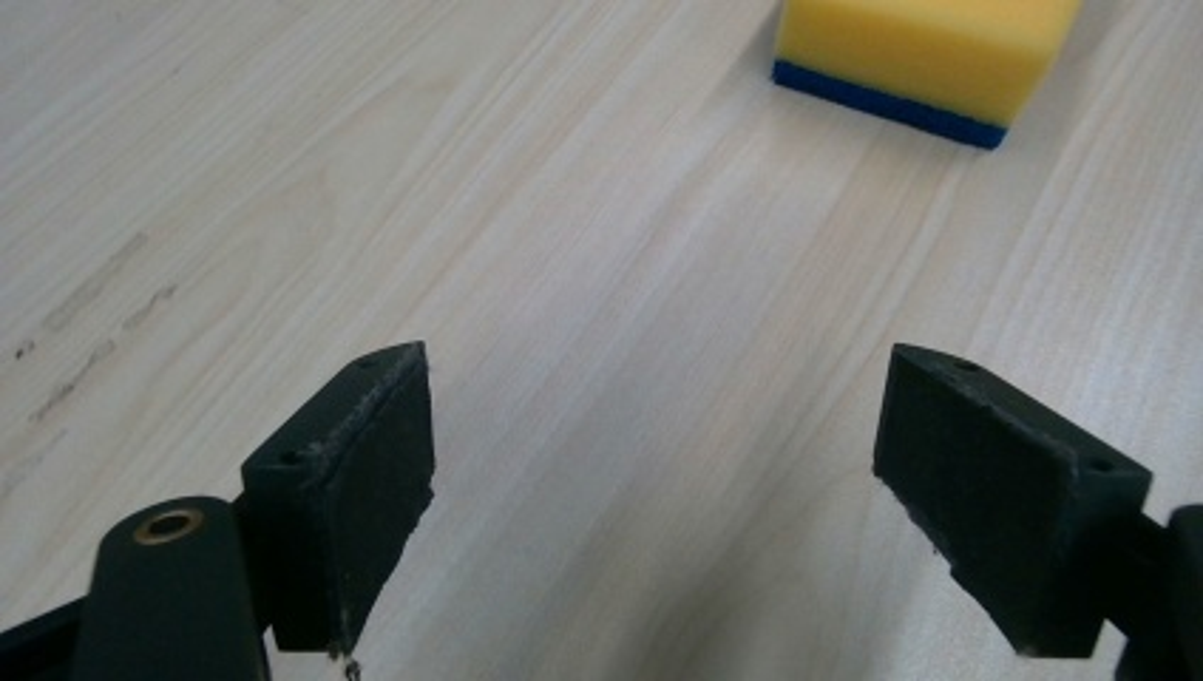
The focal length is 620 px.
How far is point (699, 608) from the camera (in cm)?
13.5
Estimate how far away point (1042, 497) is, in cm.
6.7
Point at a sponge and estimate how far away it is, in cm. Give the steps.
Pixel: (937, 63)
Edge pixels: (773, 73), (1042, 73)
Size in pixels = 1042 − 773 = 269 px
Physical size ≈ 7.0 cm
Distance = focal length × physical size ÷ size in pixels = 620 × 7.0 ÷ 269 = 16.1 cm
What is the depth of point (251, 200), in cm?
20.2
